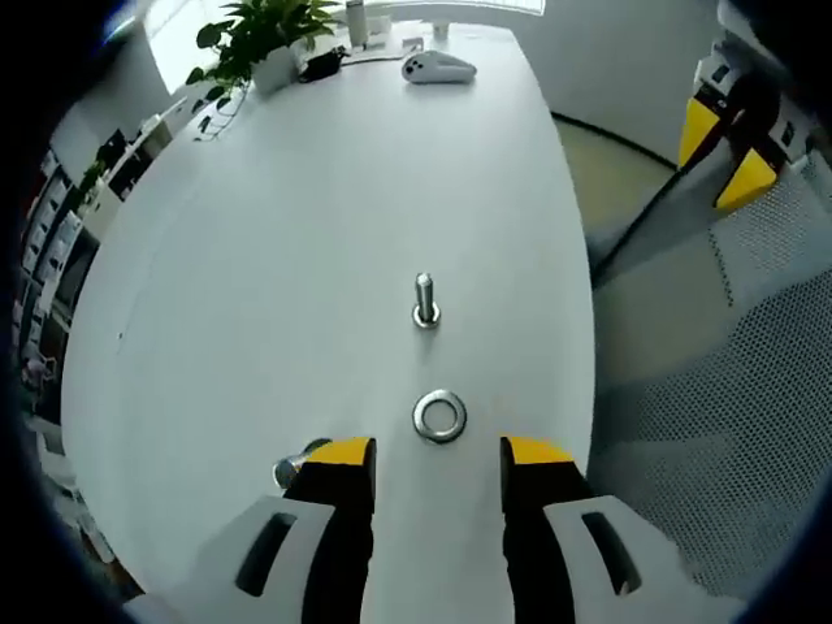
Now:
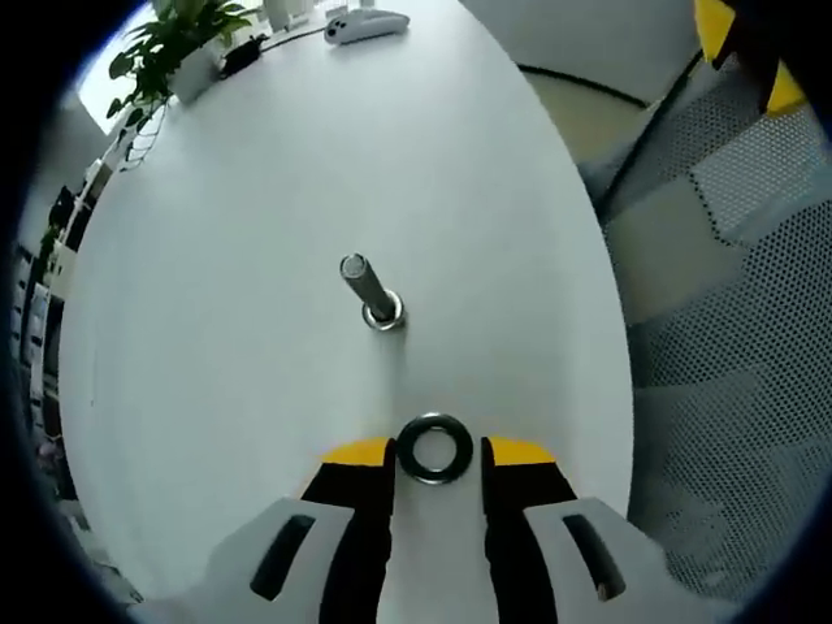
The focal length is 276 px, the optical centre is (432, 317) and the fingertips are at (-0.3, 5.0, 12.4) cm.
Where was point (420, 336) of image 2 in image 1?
[448, 336]
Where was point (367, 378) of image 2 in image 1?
[402, 361]
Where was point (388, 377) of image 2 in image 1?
[417, 364]
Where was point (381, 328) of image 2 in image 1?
[421, 325]
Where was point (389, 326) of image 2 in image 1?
[426, 325]
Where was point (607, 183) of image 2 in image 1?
[605, 253]
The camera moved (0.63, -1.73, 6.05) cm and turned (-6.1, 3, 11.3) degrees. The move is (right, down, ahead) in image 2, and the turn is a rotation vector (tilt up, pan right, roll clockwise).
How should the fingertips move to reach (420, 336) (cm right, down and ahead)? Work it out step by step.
Same point in image 1: (448, 336)
Lens distortion: small
Without the rotation = (448, 336) rotated by (6.1, -3, -11.3) degrees = (434, 305)
Parallax in y = 305 - 336 = -31 px
Pixels from centre = 305 - 317 = -12 px
Depth = (focal length · move down - pixels from centre · move ahead) / parallax = (276 · (-1.73) - (-12) · 6.05) / (-31) = (-477.48 - (-72.6)) / (-31) = -404.88 / (-31) = 13.1 cm
Right of the camera = (x - centre x) · depth / focal length = (420 - 432) · 13.1 / 276 = -0.6 cm
Down from the camera = (y - centre y) · depth / focal length = (336 - 317) · 13.1 / 276 = 0.9 cm
From the fingertips = (right, down, depth) - fingertips = (-0.6, 0.9, 13.1) - (-0.3, 5.0, 12.4) = (-0.3, -4.1, 0.7) cm
If I closed now, would that point be between the fingertips? no
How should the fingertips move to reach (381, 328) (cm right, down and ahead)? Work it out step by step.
Same point in image 1: (421, 325)
Lens distortion: small
Without the rotation = (421, 325) rotated by (6.1, -3, -11.3) degrees = (405, 299)
Parallax in y = 299 - 328 = -29 px
Pixels from centre = 299 - 317 = -18 px
Depth = (focal length · move down - pixels from centre · move ahead) / parallax = (276 · (-1.73) - (-18) · 6.05) / (-29) = (-477.48 - (-108.9)) / (-29) = -368.58 / (-29) = 12.7 cm
Right of the camera = (x - centre x) · depth / focal length = (381 - 432) · 12.7 / 276 = -2.3 cm
Down from the camera = (y - centre y) · depth / focal length = (328 - 317) · 12.7 / 276 = 0.5 cm
From the fingertips = (right, down, depth) - fingertips = (-2.3, 0.5, 12.7) - (-0.3, 5.0, 12.4) = (-2.0, -4.5, 0.3) cm
If I closed now, would that point be between the fingertips? no
